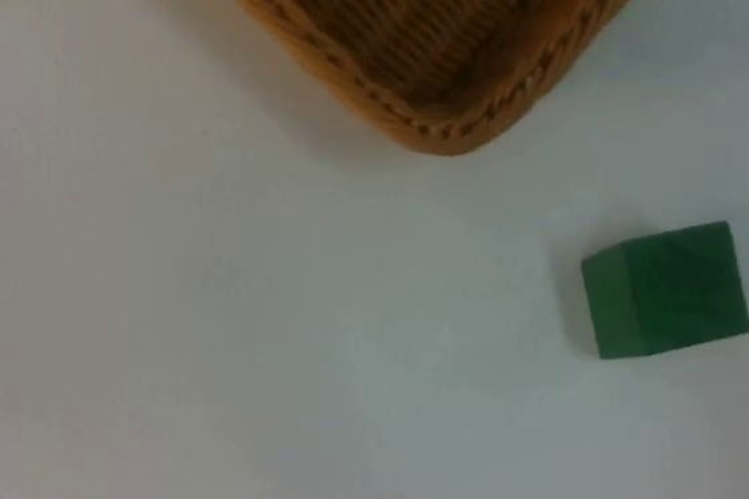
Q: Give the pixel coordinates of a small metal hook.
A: Not in this picture
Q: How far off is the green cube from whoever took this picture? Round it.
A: 0.34 m
